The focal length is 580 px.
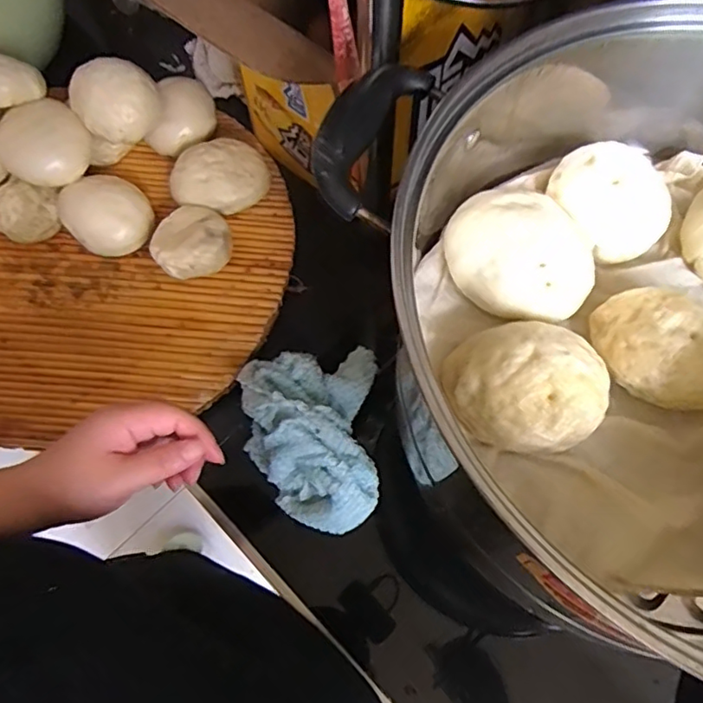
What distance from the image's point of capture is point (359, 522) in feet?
1.674

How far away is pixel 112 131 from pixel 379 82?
1.230 ft

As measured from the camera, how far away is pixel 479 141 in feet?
1.204

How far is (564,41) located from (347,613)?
944 mm

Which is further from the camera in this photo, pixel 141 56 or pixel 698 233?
pixel 141 56

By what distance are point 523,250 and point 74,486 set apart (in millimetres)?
307

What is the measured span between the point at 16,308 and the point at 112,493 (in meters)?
0.333

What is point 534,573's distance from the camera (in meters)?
0.280

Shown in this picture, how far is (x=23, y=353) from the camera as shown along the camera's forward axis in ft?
1.874

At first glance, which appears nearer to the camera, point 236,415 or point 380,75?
point 380,75

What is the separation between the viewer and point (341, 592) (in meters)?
1.028

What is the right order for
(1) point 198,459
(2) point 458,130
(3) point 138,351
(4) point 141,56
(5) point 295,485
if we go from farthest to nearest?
(4) point 141,56 → (3) point 138,351 → (5) point 295,485 → (1) point 198,459 → (2) point 458,130

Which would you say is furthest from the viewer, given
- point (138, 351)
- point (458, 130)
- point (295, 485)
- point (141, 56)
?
point (141, 56)

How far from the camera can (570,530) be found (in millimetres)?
331

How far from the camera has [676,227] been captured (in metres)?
0.410

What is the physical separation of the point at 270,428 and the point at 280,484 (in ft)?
0.184

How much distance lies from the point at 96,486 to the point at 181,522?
1051 millimetres

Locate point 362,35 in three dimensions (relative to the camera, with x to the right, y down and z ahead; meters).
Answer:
(0.007, -0.213, 0.382)

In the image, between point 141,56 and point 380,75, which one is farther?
point 141,56

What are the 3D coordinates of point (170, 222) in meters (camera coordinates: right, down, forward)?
(-0.184, -0.132, 0.585)

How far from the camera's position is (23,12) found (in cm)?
63.5

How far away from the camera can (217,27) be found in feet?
1.526

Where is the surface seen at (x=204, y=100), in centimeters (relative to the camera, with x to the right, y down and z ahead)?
(-16.1, -27.6, 62.7)
